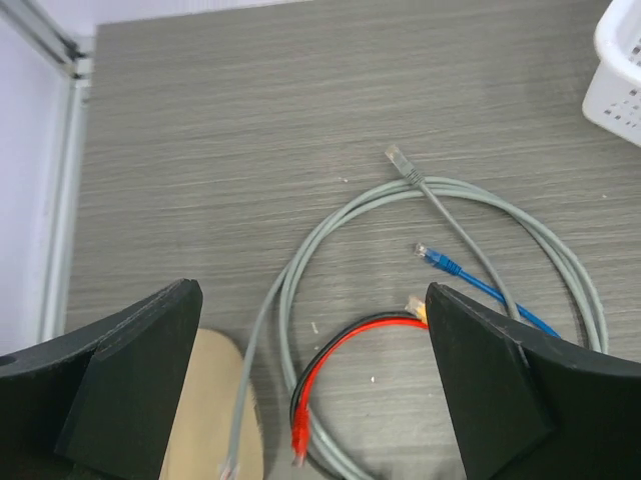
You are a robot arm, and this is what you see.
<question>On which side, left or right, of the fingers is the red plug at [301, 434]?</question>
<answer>left</answer>
